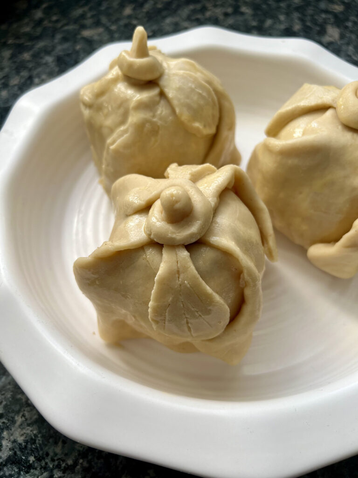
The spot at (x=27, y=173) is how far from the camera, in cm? approx. 36.0 centimeters
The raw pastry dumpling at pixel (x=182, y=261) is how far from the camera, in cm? approx. 27.3 centimeters
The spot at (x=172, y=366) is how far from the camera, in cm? approx. 32.7 centimeters
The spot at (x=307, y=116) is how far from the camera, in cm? approx. 33.2 centimeters
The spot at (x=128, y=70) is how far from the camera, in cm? approx. 32.5 centimeters
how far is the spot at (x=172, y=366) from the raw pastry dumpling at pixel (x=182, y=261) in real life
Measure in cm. approx. 7.6 centimeters
